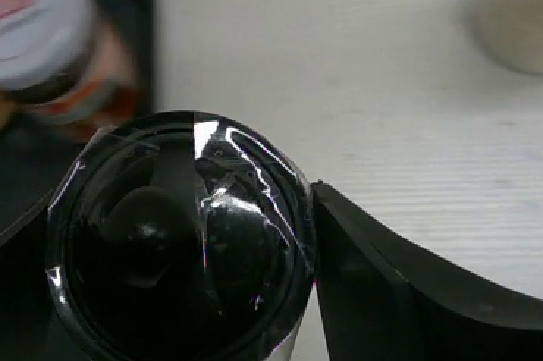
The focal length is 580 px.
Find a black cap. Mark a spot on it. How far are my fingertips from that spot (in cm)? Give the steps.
Where the fingertips would meet: at (185, 200), depth ~ 14.9 cm
Black cap: at (181, 241), depth ~ 11.5 cm
Ahead = object depth - fingertip depth = 11.5 - 14.9 = -3.4 cm
Right of the fingertips ~ 0.0 cm
Down from the fingertips ~ 0.4 cm
Total distance = sqrt(ahead**2 + right**2 + down**2) = sqrt((-3.4)**2 + 0.0**2 + 0.4**2) = 3.4 cm
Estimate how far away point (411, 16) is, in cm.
30.8
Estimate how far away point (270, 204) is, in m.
0.12
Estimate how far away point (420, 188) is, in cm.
27.9
